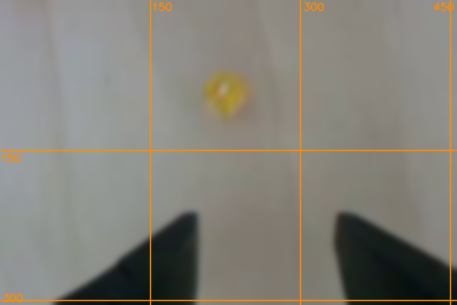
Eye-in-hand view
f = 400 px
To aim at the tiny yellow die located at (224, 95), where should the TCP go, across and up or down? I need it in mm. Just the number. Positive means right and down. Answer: (-11, -22)
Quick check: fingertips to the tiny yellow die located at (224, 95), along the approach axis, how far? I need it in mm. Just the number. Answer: 83
